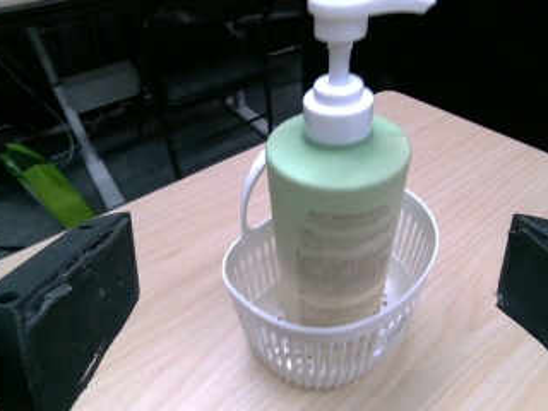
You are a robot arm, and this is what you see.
The spot at pixel (x=437, y=115) is how far from the camera? Answer in a sentence.
=> The spot at pixel (x=437, y=115) sits about 57.9 centimeters away.
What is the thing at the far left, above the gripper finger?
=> It is a bright green, flat-looking object in the background.
In this picture, how far from the camera is the spot at pixel (x=170, y=247)? Tell me briefly.
=> Close to 41.2 centimeters.
How far is the pale green pump bottle at (x=339, y=214) from where the picture was taken? Tell me briefly.
=> Around 18.7 centimeters.
Tell me the distance from the camera to the small white slotted basket at (x=315, y=350). Tell me briefly.
=> About 24.2 centimeters.
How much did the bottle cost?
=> Can't tell from the photo.
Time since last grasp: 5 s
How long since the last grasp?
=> 5 seconds.
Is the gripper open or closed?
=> The gripper is open.
